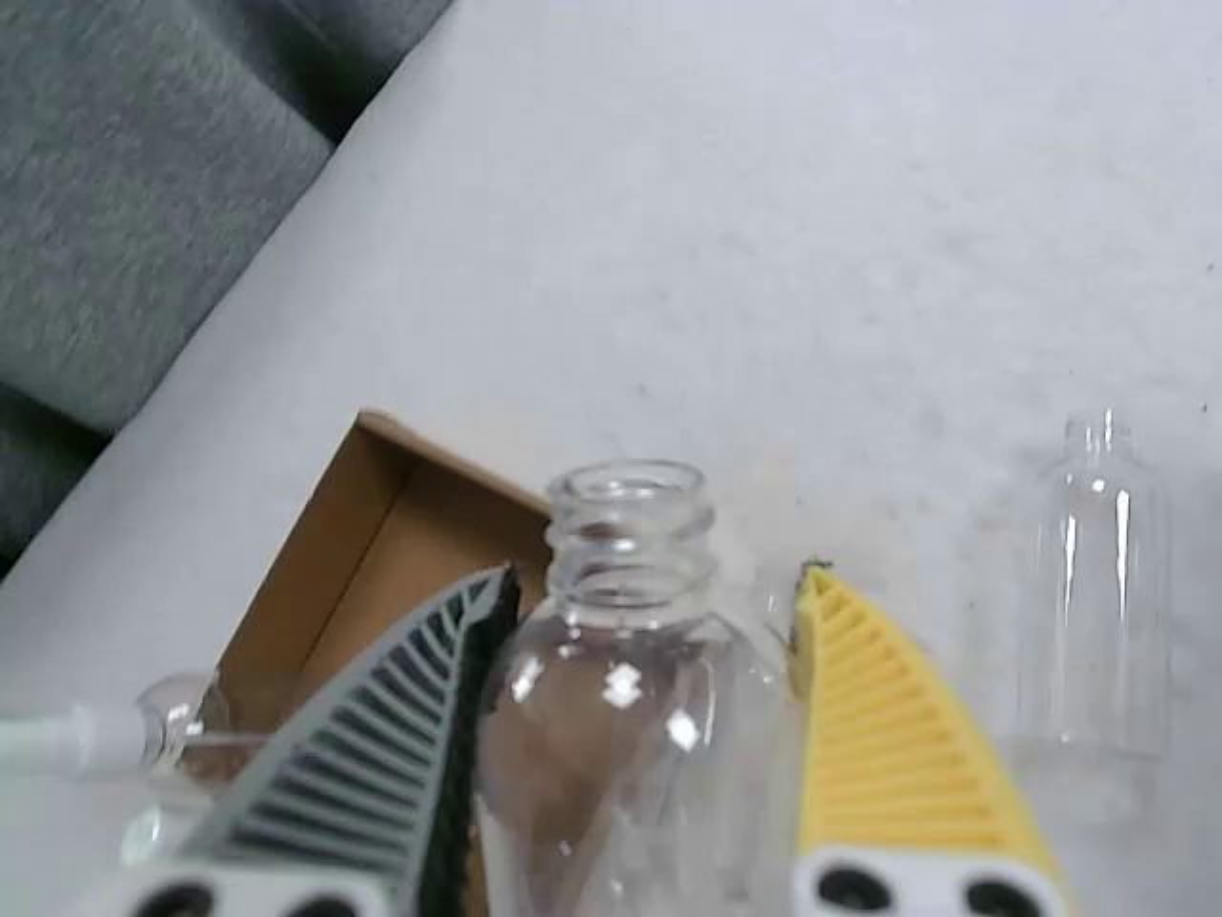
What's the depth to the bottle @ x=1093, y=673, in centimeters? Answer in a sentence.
Relative to the camera, the bottle @ x=1093, y=673 sits at a depth of 29.5 cm.

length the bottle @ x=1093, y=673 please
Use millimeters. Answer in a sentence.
The maximum extent of the bottle @ x=1093, y=673 is roughly 119 mm.

